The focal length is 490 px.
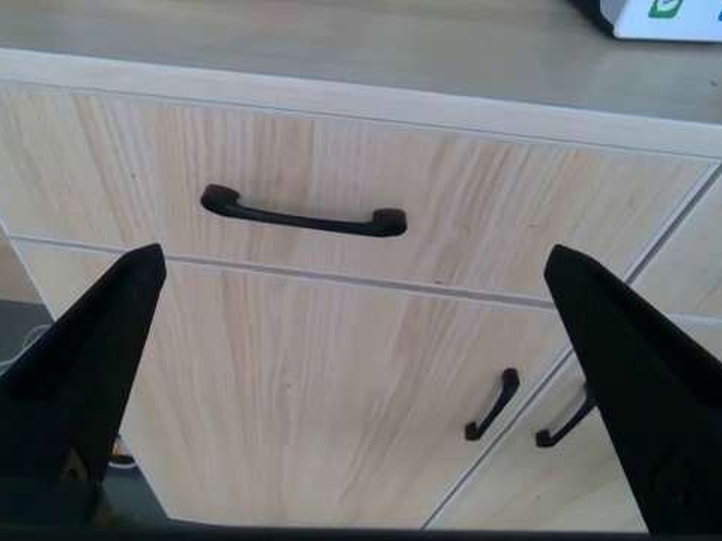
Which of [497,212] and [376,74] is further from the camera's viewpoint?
[497,212]

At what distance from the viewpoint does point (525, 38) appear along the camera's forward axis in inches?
11.59

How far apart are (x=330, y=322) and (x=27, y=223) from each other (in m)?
0.224

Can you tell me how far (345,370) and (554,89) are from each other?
27.6 centimetres

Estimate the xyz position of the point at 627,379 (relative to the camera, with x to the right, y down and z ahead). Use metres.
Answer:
(0.051, 0.021, 0.099)

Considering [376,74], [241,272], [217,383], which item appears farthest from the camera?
[217,383]

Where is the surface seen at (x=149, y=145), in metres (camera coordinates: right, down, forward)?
(-0.117, -0.069, 0.271)

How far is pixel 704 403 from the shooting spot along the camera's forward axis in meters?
0.083

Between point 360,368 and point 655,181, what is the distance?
25.8 centimetres

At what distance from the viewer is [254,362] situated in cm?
43.7

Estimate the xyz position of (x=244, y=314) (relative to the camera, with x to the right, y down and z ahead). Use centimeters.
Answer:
(-9.0, 3.5, 38.4)

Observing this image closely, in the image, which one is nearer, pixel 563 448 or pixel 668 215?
pixel 668 215

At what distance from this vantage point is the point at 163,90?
246 millimetres

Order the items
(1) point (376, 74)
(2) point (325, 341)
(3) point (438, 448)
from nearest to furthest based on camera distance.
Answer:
(1) point (376, 74), (2) point (325, 341), (3) point (438, 448)

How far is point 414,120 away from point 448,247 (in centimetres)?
9.2

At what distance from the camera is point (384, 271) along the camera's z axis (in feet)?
1.105

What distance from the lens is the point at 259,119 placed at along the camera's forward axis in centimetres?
25.6

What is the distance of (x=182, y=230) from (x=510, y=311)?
0.762 ft

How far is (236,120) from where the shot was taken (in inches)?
10.11

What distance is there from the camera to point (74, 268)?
1.176 ft

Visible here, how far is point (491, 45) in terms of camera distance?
28.3 cm

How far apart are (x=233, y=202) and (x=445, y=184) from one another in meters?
0.120

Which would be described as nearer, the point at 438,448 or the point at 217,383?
the point at 217,383
